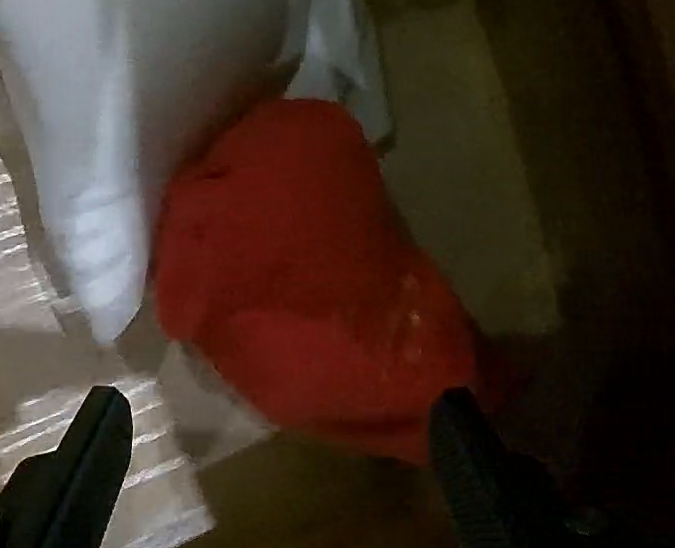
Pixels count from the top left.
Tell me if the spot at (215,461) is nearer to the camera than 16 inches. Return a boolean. True
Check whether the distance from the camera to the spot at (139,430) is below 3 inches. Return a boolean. False
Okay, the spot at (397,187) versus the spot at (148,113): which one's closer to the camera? spot at (148,113)
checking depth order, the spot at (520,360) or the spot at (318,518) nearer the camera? spot at (318,518)
